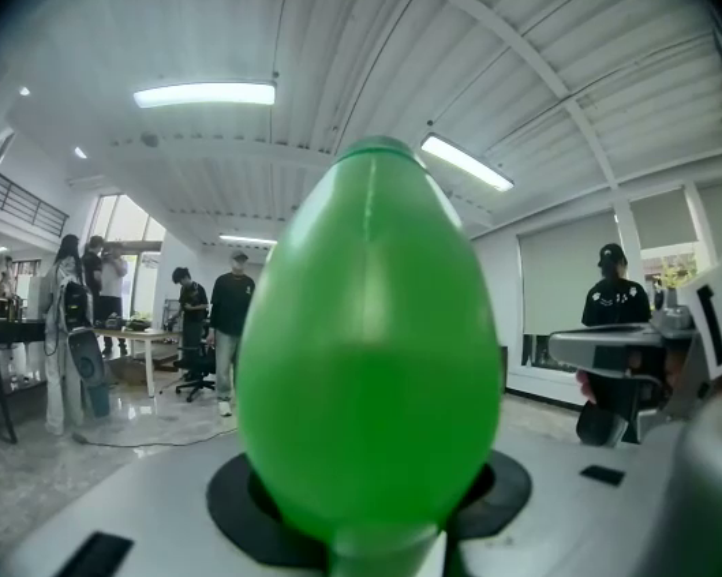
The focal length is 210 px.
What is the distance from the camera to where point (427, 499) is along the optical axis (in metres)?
0.092

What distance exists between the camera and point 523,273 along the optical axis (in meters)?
2.750

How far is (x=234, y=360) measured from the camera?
1888 millimetres

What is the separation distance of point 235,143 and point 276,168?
601mm

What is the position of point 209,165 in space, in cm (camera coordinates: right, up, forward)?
(-189.8, 159.7, 211.1)

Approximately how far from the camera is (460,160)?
1659mm

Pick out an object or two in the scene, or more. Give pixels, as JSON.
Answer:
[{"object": "green cleaner bottle", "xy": [369, 356]}]

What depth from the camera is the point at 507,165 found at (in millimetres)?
1916

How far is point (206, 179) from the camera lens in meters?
2.357

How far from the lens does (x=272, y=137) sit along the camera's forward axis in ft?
6.118

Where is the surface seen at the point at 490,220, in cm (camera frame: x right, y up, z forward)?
(207.4, 114.7, 295.6)

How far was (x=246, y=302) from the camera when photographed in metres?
1.984

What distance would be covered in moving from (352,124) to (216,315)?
2.317 metres
